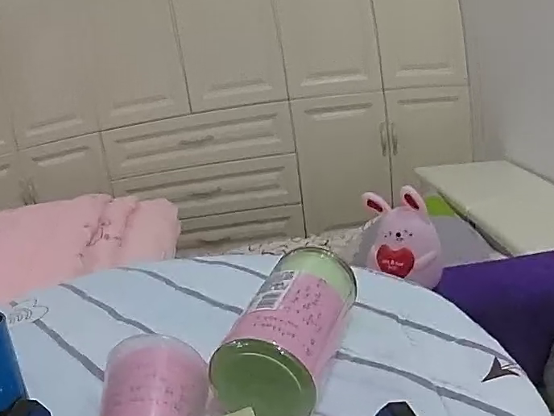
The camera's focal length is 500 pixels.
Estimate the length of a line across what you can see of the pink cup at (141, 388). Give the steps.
Actual size ≈ 6.6 cm
Edge pixels: (100, 403), (207, 365)
Size in pixels = √((207 − 100)² + (403 − 365)²) = 114 px
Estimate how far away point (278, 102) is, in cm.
189.5
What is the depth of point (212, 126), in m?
1.95
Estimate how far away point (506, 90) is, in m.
1.48
